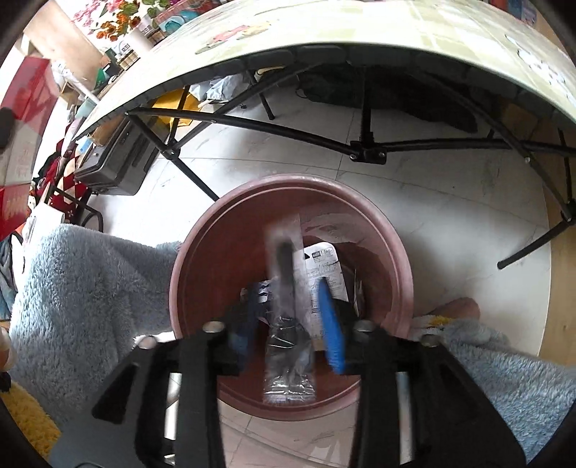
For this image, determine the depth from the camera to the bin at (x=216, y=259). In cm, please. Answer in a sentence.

The camera sees the bin at (x=216, y=259) at a depth of 29.7 cm.

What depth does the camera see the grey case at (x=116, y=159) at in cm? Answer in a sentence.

The photo places the grey case at (x=116, y=159) at a depth of 77.2 cm.

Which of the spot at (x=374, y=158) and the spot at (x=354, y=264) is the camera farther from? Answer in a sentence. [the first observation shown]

When the spot at (x=374, y=158) and the spot at (x=354, y=264) are compared by camera distance, the farther is the spot at (x=354, y=264).

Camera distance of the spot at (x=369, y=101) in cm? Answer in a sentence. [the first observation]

The depth at the spot at (x=369, y=101) is 26.1 cm.

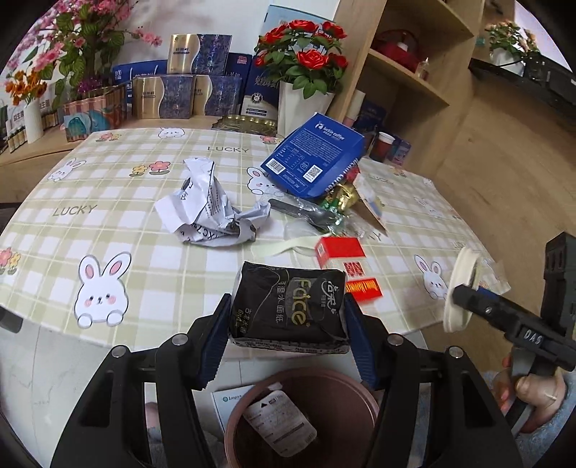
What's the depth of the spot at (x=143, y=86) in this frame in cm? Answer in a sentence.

The spot at (x=143, y=86) sits 51.4 cm from the camera.

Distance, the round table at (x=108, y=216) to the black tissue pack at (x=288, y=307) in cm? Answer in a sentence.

From the round table at (x=108, y=216) to the black tissue pack at (x=288, y=307) it is 29.0 cm.

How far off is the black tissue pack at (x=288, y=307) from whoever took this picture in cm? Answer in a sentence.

The distance from the camera to the black tissue pack at (x=288, y=307) comes out to 10.8 cm.

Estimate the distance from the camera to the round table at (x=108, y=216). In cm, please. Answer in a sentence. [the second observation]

The round table at (x=108, y=216) has a depth from the camera of 23.6 cm.

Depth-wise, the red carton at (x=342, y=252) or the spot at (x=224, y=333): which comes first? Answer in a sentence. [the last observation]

Of the red carton at (x=342, y=252) and the spot at (x=224, y=333), the camera is closer to the spot at (x=224, y=333).

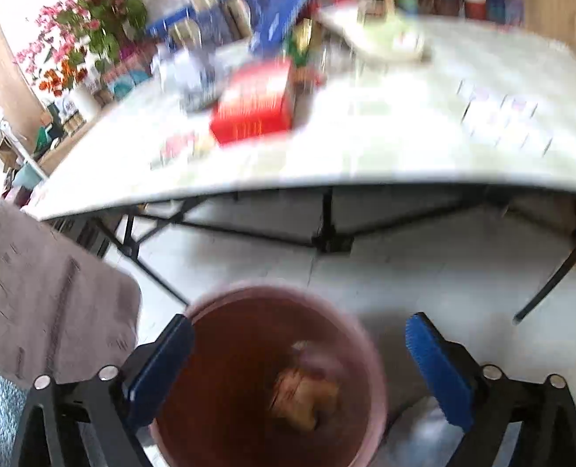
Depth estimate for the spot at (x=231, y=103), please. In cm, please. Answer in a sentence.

From where the picture was taken, the spot at (x=231, y=103) is about 19.0 cm away.

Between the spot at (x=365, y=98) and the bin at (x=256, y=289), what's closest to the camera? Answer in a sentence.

From the camera's viewpoint, the closer of the spot at (x=365, y=98) and the bin at (x=256, y=289) is the spot at (x=365, y=98).

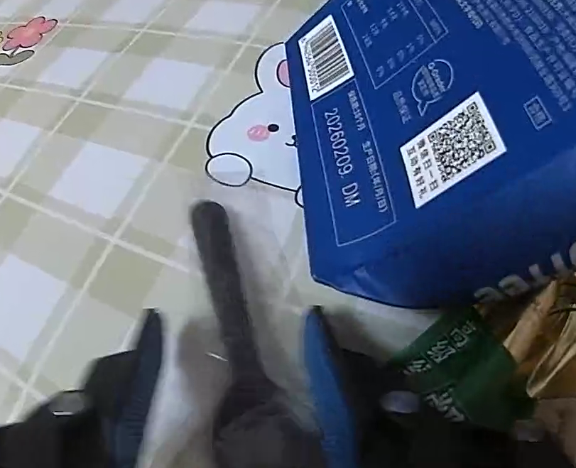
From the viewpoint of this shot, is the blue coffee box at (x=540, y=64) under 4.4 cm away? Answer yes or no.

No

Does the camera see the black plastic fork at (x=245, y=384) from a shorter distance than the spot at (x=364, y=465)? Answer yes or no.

No

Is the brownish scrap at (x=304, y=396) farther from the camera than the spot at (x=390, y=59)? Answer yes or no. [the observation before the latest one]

Yes

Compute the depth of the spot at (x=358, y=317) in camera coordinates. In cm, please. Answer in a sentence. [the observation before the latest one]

The camera sees the spot at (x=358, y=317) at a depth of 57.8 cm.

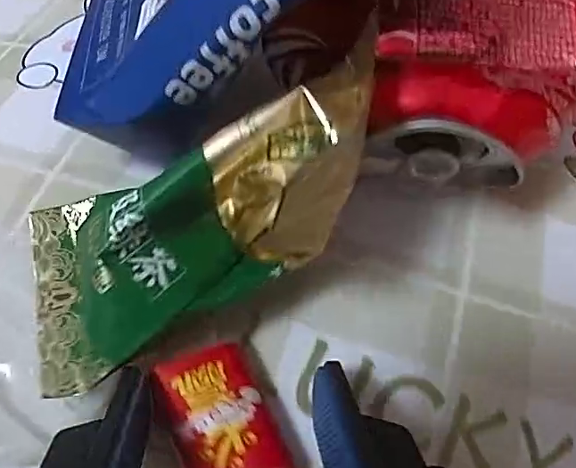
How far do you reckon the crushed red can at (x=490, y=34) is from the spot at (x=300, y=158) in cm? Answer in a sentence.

The straight-line distance between the crushed red can at (x=490, y=34) and the spot at (x=300, y=158) is 7.4 cm.

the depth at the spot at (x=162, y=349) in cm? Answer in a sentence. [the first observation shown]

From where the picture was taken, the spot at (x=162, y=349) is about 6.6 cm away.

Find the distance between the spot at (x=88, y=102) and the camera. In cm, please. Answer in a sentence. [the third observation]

The spot at (x=88, y=102) has a depth from the camera of 91.9 cm.

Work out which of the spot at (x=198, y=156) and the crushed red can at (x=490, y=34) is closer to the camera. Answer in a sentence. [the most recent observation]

Comparing the spot at (x=198, y=156) and the crushed red can at (x=490, y=34), the smaller distance from the camera belongs to the spot at (x=198, y=156).

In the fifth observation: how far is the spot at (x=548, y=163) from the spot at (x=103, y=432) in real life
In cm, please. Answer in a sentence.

Between the spot at (x=103, y=432) and the spot at (x=548, y=163), the distance is 16.6 cm.

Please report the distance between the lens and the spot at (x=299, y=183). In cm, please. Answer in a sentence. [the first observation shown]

As far as I can tell, the spot at (x=299, y=183) is 24.2 cm from the camera.

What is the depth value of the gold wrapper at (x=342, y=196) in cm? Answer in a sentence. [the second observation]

The photo places the gold wrapper at (x=342, y=196) at a depth of 32.8 cm.

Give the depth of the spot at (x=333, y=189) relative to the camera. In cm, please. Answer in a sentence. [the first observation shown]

From where the picture was taken, the spot at (x=333, y=189) is about 22.5 cm away.

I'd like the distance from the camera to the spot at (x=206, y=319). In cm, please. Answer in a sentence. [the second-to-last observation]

The spot at (x=206, y=319) has a depth from the camera of 13.9 cm.

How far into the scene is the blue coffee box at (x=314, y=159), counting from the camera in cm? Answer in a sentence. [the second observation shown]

The distance from the camera to the blue coffee box at (x=314, y=159) is 34.3 cm.

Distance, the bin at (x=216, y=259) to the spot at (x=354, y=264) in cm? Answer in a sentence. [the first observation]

distance from the bin at (x=216, y=259) to the spot at (x=354, y=264) is roughly 22.1 cm

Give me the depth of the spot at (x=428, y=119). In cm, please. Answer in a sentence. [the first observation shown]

From where the picture was taken, the spot at (x=428, y=119) is about 58.5 cm away.

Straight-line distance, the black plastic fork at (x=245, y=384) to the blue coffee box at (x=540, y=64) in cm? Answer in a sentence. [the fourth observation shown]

A straight line from the black plastic fork at (x=245, y=384) to the blue coffee box at (x=540, y=64) would be 11.9 cm long.

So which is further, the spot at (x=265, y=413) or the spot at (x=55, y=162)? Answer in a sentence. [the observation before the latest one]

Checking the spot at (x=265, y=413) against the spot at (x=55, y=162), the farther from the camera turns out to be the spot at (x=55, y=162).

